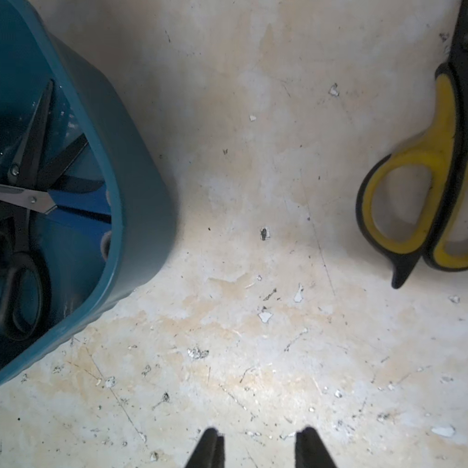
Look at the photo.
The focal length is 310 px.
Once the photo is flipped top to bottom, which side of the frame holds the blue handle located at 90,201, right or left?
left

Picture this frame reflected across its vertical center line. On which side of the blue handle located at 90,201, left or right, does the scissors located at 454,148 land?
left

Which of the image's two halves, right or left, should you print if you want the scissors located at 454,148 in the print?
right

